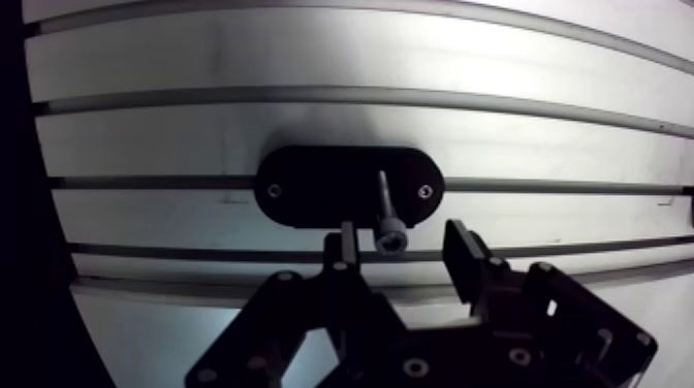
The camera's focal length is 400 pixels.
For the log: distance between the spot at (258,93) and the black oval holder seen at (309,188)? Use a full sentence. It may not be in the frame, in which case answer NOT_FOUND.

From the spot at (258,93) to the black oval holder seen at (309,188) it is 5.7 cm.

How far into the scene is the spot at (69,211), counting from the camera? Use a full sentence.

The camera's distance to the spot at (69,211) comes out to 22.2 cm.

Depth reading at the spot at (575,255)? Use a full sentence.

In camera coordinates, the spot at (575,255) has a depth of 25.7 cm.

